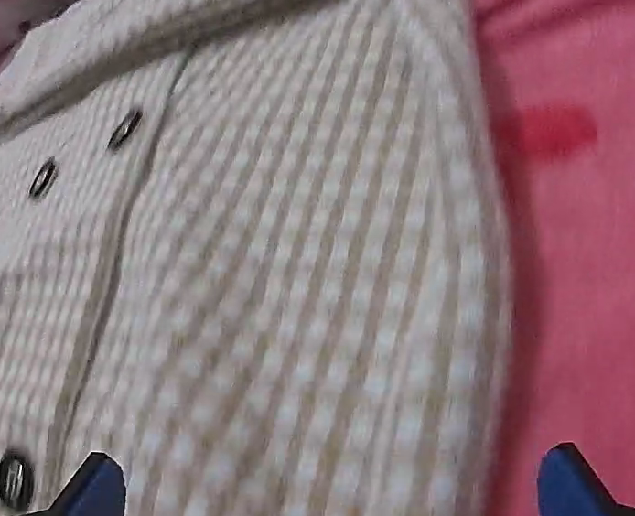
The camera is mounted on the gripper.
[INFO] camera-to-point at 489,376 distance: 141 mm
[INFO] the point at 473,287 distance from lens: 153 mm
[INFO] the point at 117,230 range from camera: 228 mm
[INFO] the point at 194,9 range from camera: 299 mm
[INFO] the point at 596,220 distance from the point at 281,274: 104 mm
